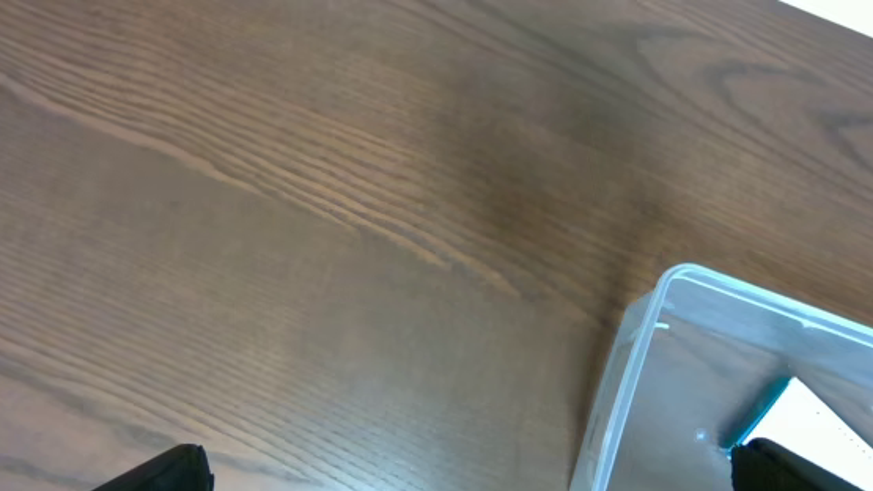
1. left shift needed to align gripper with the box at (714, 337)? Write 1 for yes and 0 for no.
0
2. how far is the box in front of gripper along the direction its pointing
Use meters.
0.274
